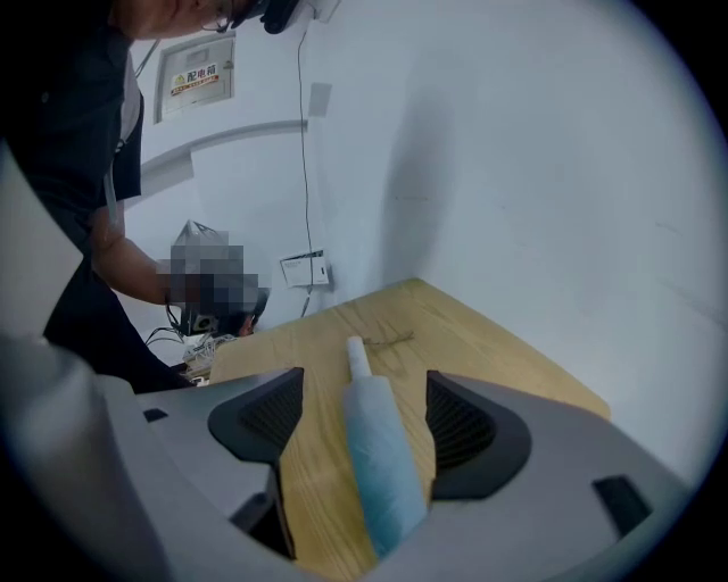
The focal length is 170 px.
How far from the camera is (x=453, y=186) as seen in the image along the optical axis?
32.8 cm

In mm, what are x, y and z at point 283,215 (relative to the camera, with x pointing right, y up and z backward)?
(-492, 446, -945)

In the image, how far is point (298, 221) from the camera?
39.48 inches

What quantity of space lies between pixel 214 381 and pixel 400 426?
36.4 cm

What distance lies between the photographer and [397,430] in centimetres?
16.0

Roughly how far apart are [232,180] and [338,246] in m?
0.735

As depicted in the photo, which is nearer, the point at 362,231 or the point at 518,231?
the point at 518,231

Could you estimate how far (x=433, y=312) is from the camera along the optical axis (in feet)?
1.313

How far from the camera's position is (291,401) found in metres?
0.073

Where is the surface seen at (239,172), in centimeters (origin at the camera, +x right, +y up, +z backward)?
(-69.1, 64.3, -71.6)

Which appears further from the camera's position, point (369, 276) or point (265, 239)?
point (265, 239)

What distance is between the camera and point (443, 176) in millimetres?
339

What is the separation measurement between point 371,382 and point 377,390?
12mm

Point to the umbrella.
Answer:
(382,455)

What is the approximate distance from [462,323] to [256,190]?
114.6cm

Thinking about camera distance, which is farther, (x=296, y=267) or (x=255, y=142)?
(x=296, y=267)

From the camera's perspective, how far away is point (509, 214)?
24.8 centimetres

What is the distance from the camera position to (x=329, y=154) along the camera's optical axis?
2.568 ft
